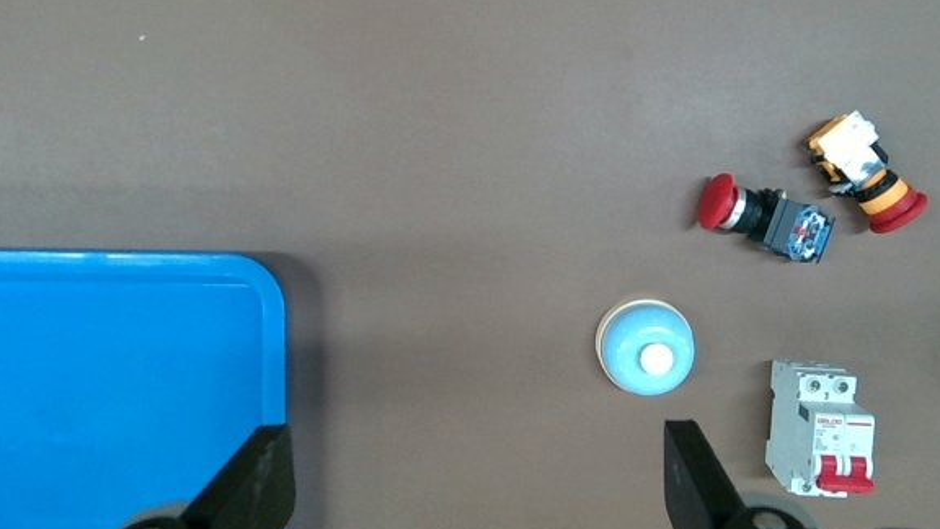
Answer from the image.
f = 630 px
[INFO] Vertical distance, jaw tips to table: 267 mm
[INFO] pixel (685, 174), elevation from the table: 0 mm
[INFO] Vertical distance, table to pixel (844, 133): 27 mm
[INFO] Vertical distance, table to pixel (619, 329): 28 mm
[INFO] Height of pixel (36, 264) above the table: 32 mm
